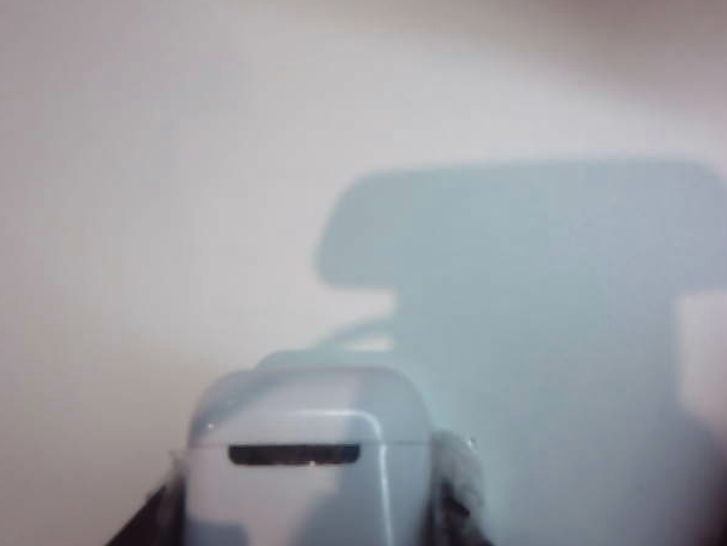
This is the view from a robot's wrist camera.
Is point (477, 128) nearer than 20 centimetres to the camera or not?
yes
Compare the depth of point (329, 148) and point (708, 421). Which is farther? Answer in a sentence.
The farther one is point (329, 148).
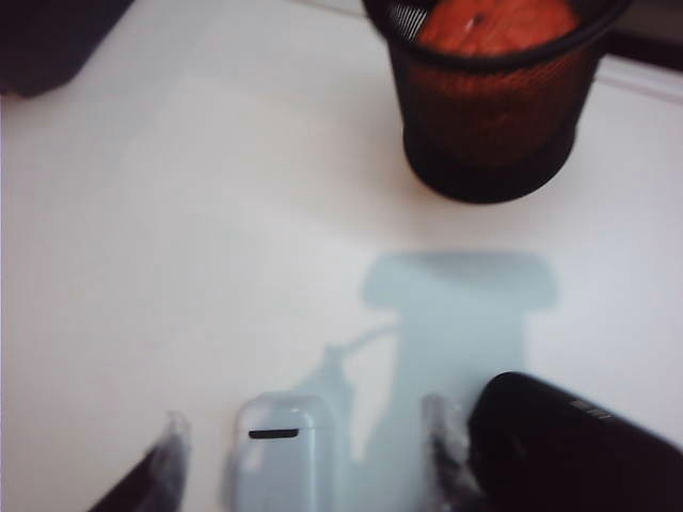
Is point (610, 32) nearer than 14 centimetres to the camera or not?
no
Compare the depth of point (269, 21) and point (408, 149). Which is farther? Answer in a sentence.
The farther one is point (269, 21).
